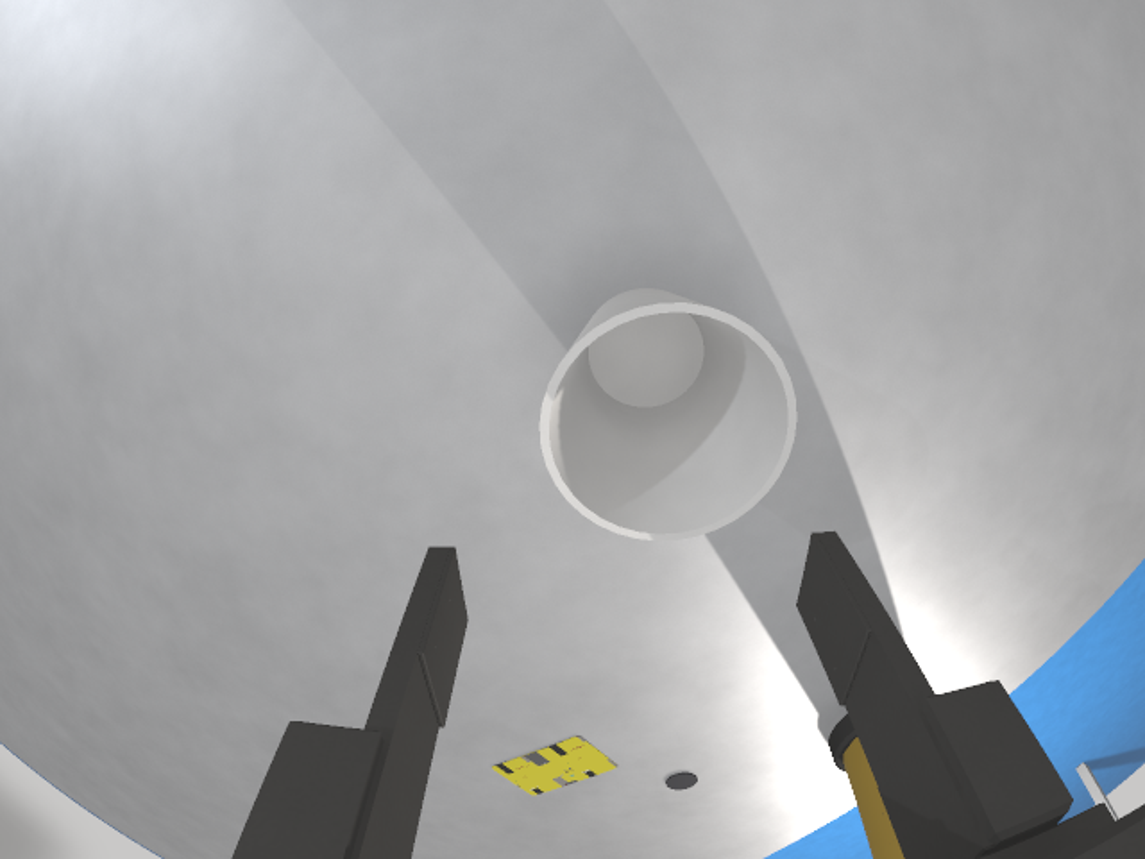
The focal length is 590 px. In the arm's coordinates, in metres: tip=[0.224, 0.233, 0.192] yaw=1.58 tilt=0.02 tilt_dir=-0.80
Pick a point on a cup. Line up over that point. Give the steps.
Cup: pixel (666, 417)
Spot straight below the gripper: (611, 357)
Offset right in the picture ≈ 0.025 m
Offset up in the picture ≈ -0.025 m
Picture right, in the arm's axes = (cos(yaw), sin(yaw)) = (cos(1.58), sin(1.58)) = (-0.009, 1.000)
Picture up, in the arm's axes = (-sin(yaw), cos(yaw)) = (-1.000, -0.009)
Move = offset right × picture right + offset up × picture up = 0.025 × (-0.009, 1.000) + (-0.025) × (-1.000, -0.009) = (0.025, 0.025) m
Goal = tip + move = (0.224, 0.233) + (0.025, 0.025) = (0.249, 0.258) m
Length of the move = √(0.025² + 0.025²) = 0.035 m
Lined up already (within 0.02 m)? 0.035 ≥ 0.02, so no
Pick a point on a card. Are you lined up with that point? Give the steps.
Card: pixel (555, 766)
Spot straight below the gripper: (611, 357)
Offset right in the picture ≈ -0.043 m
Offset up in the picture ≈ -0.323 m
Picture right, in the arm's axes = (cos(yaw), sin(yaw)) = (cos(1.58), sin(1.58)) = (-0.009, 1.000)
Picture up, in the arm's axes = (-sin(yaw), cos(yaw)) = (-1.000, -0.009)
Move = offset right × picture right + offset up × picture up = -0.043 × (-0.009, 1.000) + (-0.323) × (-1.000, -0.009) = (0.323, -0.040) m
Goal = tip + move = (0.224, 0.233) + (0.323, -0.040) = (0.547, 0.193) m
Length of the move = √(0.323² + (-0.040)²) = 0.325 m
Lined up (within 0.02 m)? 0.325 ≥ 0.02, so no
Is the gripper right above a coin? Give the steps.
Coin: pixel (680, 781)
Spot straight below the gripper: (611, 357)
Offset right in the picture ≈ 0.056 m
Offset up in the picture ≈ -0.349 m
Picture right, in the arm's axes = (cos(yaw), sin(yaw)) = (cos(1.58), sin(1.58)) = (-0.009, 1.000)
Picture up, in the arm's axes = (-sin(yaw), cos(yaw)) = (-1.000, -0.009)
Move = offset right × picture right + offset up × picture up = 0.056 × (-0.009, 1.000) + (-0.349) × (-1.000, -0.009) = (0.348, 0.059) m
Goal = tip + move = (0.224, 0.233) + (0.348, 0.059) = (0.572, 0.292) m
Length of the move = √(0.348² + 0.059²) = 0.353 m
Lined up (within 0.02 m)? 0.353 ≥ 0.02, so no
